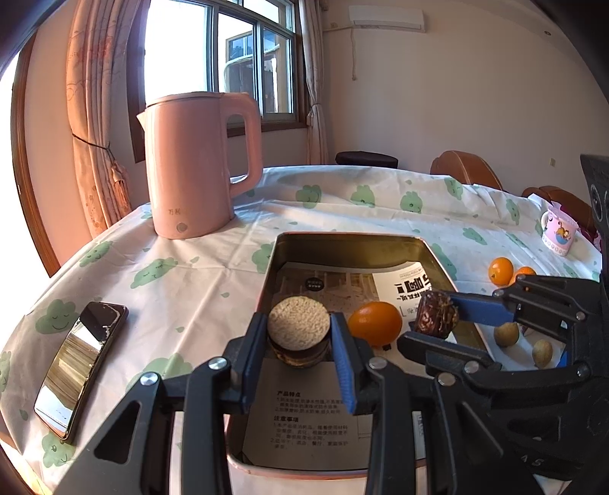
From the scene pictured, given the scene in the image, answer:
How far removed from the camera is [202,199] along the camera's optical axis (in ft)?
1.012

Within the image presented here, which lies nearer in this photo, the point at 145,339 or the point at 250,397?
the point at 250,397

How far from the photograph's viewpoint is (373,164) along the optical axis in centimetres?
182.8

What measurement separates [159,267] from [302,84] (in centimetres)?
235.2

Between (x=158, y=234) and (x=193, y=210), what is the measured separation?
0.265 ft

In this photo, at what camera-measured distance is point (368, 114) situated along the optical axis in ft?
6.683

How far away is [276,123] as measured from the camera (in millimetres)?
1659

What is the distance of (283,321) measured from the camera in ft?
0.391

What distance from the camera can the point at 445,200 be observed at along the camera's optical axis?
374 millimetres

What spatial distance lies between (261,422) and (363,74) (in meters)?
2.753

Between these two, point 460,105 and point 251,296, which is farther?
point 460,105

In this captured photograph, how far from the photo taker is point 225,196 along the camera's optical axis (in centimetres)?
34.1

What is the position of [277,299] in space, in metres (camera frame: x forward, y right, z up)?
(0.210, -0.018, -0.035)

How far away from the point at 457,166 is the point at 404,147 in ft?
3.479

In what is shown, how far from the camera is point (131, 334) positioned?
16.9 cm

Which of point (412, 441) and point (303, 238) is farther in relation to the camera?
point (303, 238)

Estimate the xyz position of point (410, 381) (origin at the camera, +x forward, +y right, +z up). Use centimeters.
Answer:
(7.1, 4.2, -4.5)

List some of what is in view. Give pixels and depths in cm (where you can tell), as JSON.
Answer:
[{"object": "printed mug", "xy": [558, 232]}, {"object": "phone", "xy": [80, 366]}, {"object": "orange kumquat", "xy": [375, 322], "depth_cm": 15.4}, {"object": "pink kettle", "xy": [198, 164], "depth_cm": 28.3}, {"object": "metal tin box", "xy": [393, 253], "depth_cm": 22.8}]
